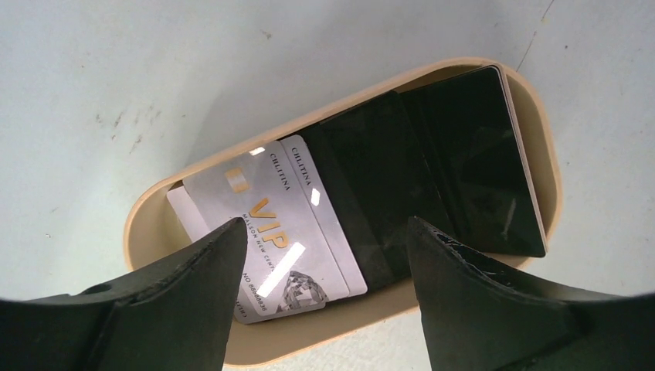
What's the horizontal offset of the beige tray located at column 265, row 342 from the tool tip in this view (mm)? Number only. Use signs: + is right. -31
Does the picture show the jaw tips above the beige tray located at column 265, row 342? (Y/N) Y
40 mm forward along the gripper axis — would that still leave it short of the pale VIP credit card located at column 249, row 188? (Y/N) N
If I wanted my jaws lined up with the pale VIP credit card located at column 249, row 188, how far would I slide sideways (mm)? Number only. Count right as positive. -35
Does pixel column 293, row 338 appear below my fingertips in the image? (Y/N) Y
